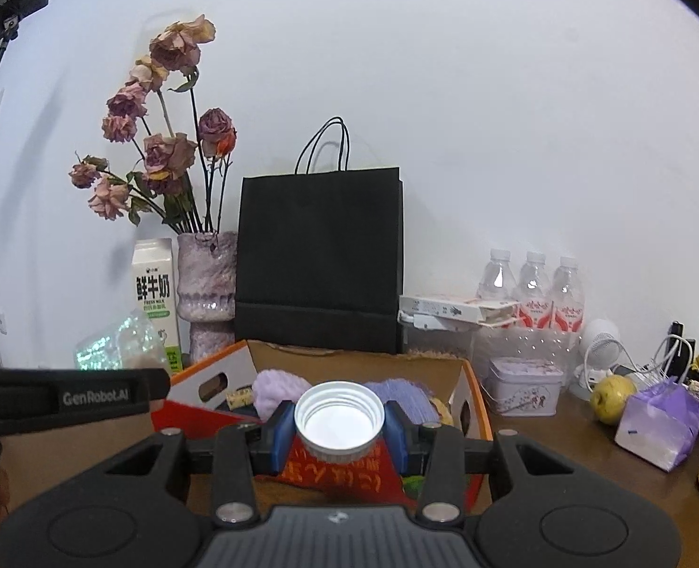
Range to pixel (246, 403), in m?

0.358

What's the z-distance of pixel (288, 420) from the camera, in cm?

11.9

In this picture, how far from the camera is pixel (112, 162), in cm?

70.4

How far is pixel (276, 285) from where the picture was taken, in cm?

51.3

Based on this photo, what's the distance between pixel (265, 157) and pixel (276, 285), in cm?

26.6

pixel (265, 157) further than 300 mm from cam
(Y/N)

Y

